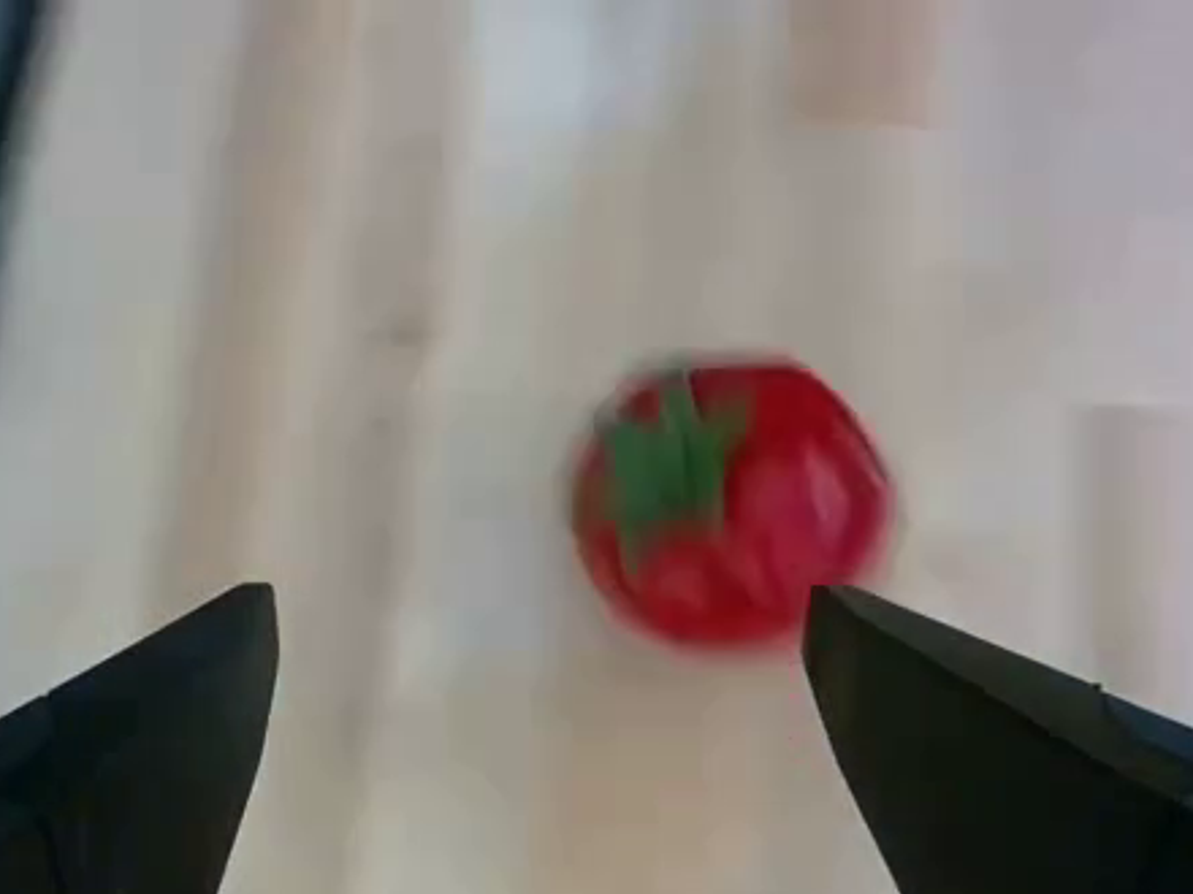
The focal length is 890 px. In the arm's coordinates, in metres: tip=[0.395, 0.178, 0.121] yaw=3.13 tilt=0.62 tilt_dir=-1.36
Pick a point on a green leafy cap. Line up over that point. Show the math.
Green leafy cap: pixel (657, 467)
Where the gripper would land: (596, 668)
Offset right in the image ~ 0.017 m
Offset up in the image ~ 0.043 m
Image right, in the arm's axes = (cos(yaw), sin(yaw)) = (cos(3.13), sin(3.13)) = (-1.000, 0.012)
Image up, in the arm's axes = (-sin(yaw), cos(yaw)) = (-0.012, -1.000)
Move = offset right * image right + offset up * image up = 0.017 * (-1.000, 0.012) + 0.043 * (-0.012, -1.000) = (-0.018, -0.043) m
Goal = tip + move = (0.395, 0.178) + (-0.018, -0.043) = (0.377, 0.135) m
Distance to move = sqrt((-0.018)**2 + (-0.043)**2) = 0.047 m
Already lined up (within 0.02 m)? 0.047 >= 0.02, so no
